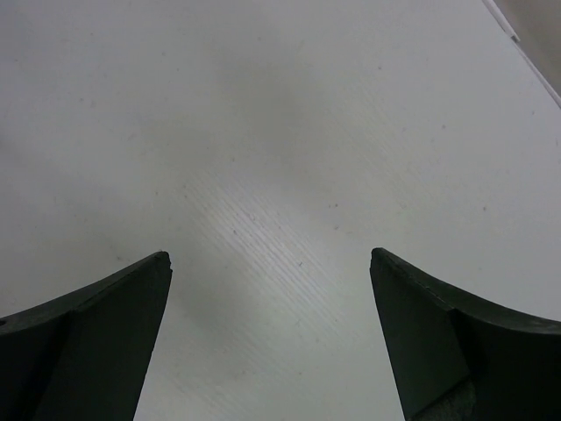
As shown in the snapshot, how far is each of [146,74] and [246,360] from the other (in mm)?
229

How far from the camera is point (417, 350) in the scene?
98 millimetres

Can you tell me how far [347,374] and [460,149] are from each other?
238mm

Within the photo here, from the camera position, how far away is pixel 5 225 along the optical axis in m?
0.224

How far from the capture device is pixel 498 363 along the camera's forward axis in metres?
0.061

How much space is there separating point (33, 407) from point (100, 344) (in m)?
0.023

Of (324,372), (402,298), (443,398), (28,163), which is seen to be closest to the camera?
(443,398)

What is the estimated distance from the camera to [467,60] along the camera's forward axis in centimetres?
35.5

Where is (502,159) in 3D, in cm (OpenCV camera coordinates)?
(23.0, -5.6, 35.7)

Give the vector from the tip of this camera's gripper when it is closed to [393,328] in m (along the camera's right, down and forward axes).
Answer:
(0.043, 0.020, -0.031)

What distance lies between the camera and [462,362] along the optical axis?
73 mm

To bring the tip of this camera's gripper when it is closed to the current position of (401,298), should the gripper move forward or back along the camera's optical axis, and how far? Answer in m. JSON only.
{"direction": "back", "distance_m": 0.039}

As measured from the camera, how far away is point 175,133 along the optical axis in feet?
0.858

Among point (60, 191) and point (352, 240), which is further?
point (352, 240)

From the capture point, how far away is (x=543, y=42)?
0.393 meters

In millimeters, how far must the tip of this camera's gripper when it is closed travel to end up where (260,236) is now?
125

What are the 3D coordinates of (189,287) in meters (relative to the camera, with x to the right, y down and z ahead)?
(-0.068, 0.055, 0.255)

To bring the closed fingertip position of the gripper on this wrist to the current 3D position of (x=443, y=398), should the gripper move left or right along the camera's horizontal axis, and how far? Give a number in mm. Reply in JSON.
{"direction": "right", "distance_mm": 44}

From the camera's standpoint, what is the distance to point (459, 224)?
1.093 ft

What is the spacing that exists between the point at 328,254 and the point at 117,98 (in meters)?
0.201

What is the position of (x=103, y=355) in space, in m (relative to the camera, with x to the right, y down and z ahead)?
(-0.049, 0.039, 0.094)

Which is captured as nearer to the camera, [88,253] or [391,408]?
[88,253]

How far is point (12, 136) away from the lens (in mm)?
230

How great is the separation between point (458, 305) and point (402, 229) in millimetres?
239

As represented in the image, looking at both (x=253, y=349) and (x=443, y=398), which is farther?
(x=253, y=349)

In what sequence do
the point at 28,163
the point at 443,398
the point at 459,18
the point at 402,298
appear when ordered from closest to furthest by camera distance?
the point at 443,398
the point at 402,298
the point at 28,163
the point at 459,18

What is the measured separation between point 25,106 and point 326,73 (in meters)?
0.231
